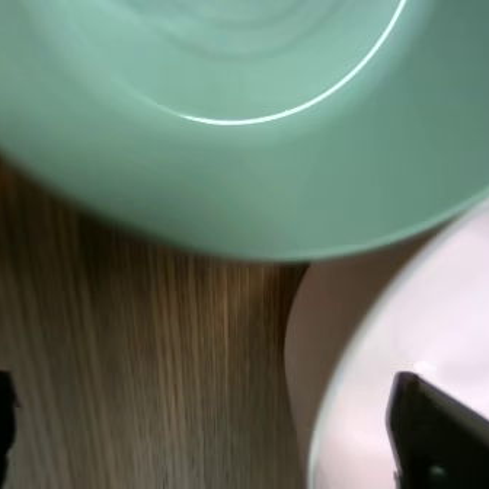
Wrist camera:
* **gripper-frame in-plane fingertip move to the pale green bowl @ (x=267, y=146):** right by 1.5 centimeters and up by 4.0 centimeters
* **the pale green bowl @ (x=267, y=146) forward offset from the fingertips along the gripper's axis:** 3.9 centimeters
